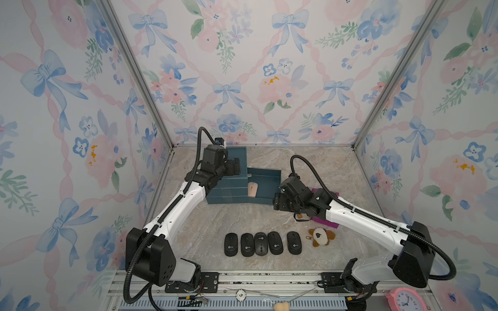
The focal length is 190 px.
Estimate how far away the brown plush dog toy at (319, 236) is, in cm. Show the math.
Actual size ≈ 8.4 cm
Edges: (312, 242), (326, 229)
Size in the image = √((326 − 312)² + (242 − 229)²) = 19 px
Depth = focal length × actual size ÷ size in the image = 190 × 8.4 ÷ 19 = 84.0 cm
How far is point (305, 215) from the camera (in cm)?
93.9
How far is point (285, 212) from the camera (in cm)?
95.4
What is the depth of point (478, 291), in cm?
58.6
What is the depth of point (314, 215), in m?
0.562
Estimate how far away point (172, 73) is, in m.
0.921
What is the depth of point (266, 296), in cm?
72.8
